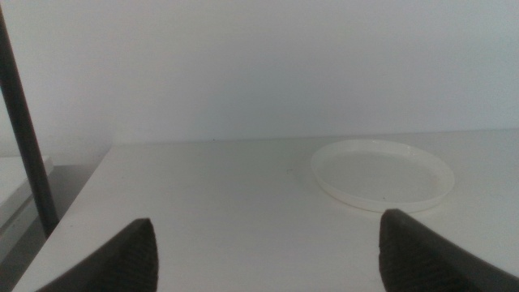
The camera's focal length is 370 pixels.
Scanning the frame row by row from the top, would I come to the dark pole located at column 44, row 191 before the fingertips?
Yes

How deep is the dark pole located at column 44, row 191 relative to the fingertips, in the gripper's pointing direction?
Approx. 0.286 m

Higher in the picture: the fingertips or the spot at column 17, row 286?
The fingertips

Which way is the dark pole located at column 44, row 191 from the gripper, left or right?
Left

